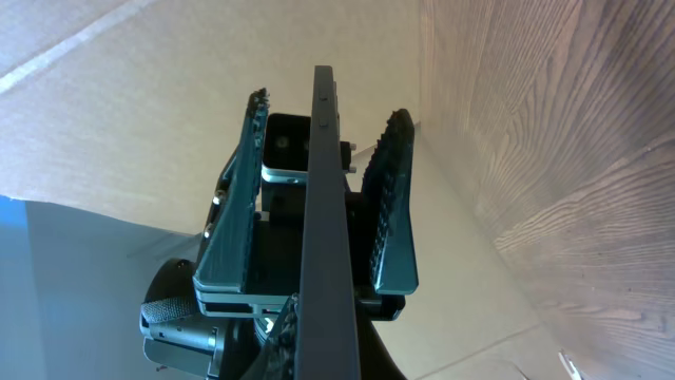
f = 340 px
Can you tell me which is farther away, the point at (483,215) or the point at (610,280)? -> The point at (483,215).
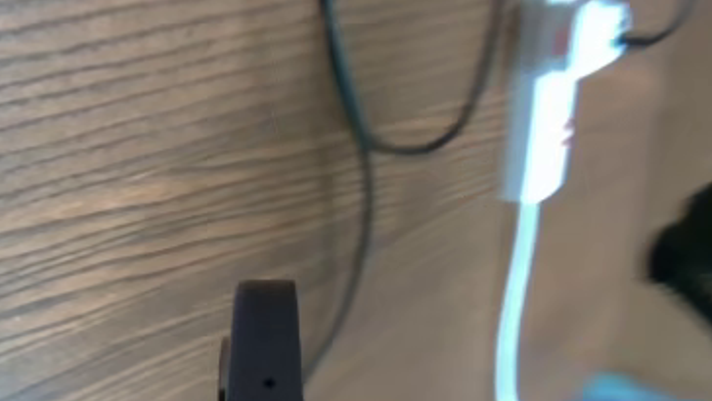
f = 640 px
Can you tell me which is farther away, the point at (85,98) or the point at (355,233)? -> The point at (355,233).
